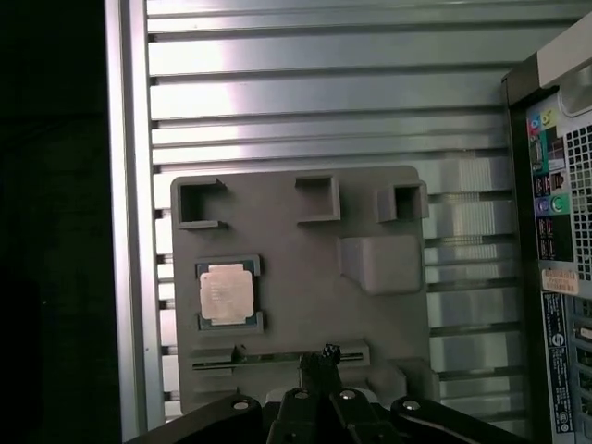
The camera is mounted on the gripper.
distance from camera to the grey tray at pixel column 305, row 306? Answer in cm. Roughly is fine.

About 32 cm from the camera.

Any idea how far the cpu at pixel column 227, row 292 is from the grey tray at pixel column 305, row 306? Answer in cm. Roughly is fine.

The distance is about 7 cm.

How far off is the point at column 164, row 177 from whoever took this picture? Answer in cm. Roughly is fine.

About 33 cm from the camera.

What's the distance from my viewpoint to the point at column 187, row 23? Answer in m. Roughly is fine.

It's roughly 0.33 m from the lens.

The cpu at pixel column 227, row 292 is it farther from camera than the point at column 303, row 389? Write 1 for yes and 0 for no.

1

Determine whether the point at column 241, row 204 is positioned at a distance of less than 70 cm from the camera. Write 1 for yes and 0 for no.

1

